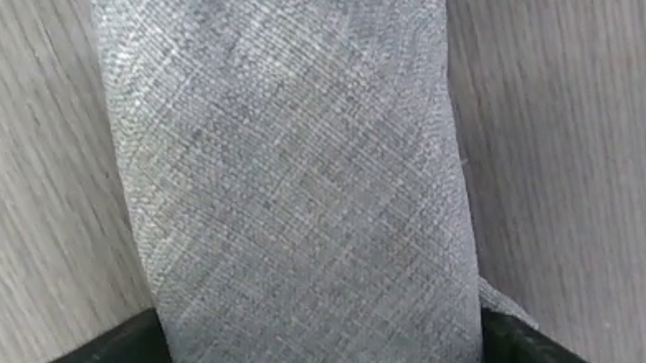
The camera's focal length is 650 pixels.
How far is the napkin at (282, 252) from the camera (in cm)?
12.5
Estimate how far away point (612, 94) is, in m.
0.144
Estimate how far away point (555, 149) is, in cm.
14.8
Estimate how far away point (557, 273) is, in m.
0.158
